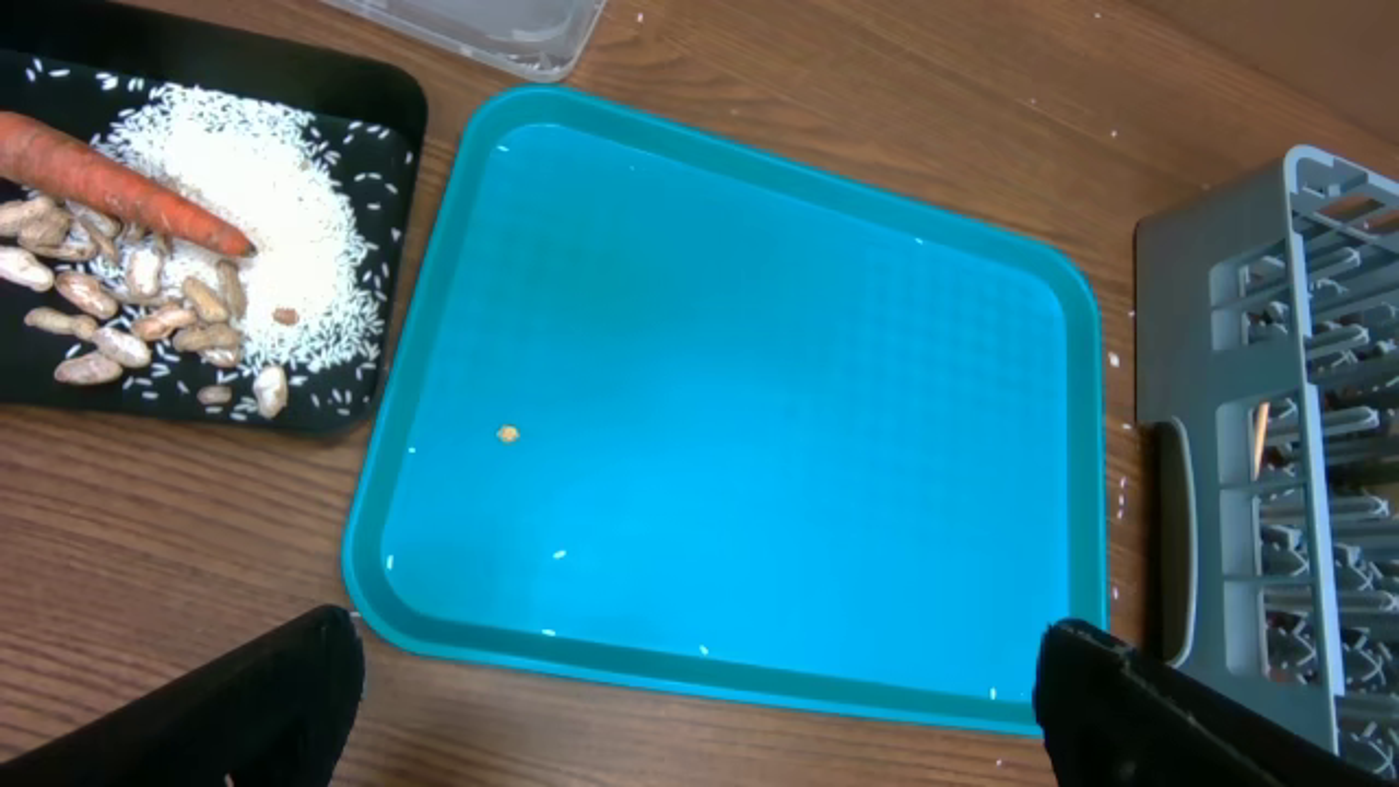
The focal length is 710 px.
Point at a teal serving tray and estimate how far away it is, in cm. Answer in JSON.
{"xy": [731, 484], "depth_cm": 37.8}
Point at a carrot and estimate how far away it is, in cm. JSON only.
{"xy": [51, 162], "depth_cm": 29.5}
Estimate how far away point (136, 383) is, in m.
0.309
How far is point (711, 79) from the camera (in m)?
0.443
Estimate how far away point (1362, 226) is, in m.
0.478
